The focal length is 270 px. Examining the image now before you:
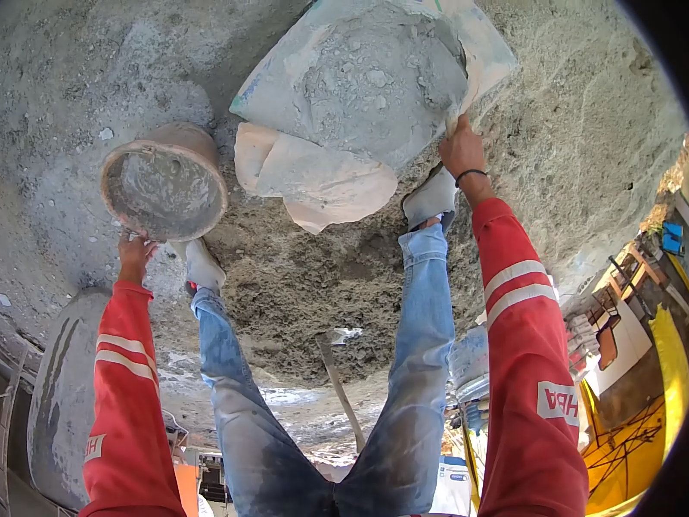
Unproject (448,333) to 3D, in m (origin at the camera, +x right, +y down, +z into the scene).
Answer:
(0.213, 0.147, 0.490)

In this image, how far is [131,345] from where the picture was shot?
252 mm

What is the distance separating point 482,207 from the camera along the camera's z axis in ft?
1.110

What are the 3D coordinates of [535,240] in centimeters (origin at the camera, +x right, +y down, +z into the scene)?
(87.2, -8.6, 96.9)

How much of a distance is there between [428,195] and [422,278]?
0.214 m

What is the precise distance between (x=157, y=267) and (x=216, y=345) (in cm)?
44.9

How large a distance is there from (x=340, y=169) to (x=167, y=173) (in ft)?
1.245

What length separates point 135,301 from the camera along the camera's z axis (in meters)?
0.321

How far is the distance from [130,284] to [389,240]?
644 mm

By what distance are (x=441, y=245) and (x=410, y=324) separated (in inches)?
7.93

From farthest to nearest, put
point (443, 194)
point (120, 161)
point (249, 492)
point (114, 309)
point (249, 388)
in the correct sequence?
point (443, 194), point (249, 388), point (120, 161), point (249, 492), point (114, 309)

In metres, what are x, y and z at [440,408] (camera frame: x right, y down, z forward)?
(0.194, 0.280, 0.424)

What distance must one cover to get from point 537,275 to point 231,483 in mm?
649

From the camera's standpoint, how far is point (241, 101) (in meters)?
0.420

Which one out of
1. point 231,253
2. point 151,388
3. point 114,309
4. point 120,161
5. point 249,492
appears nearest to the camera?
point 151,388

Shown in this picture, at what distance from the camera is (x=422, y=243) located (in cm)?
58.9

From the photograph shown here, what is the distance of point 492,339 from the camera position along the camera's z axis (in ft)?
0.877

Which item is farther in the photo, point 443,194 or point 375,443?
point 443,194

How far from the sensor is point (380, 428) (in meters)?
0.416

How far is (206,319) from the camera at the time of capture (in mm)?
663

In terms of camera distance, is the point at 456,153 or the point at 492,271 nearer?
the point at 492,271

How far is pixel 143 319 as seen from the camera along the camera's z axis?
0.324 meters

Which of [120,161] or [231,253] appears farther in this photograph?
[231,253]
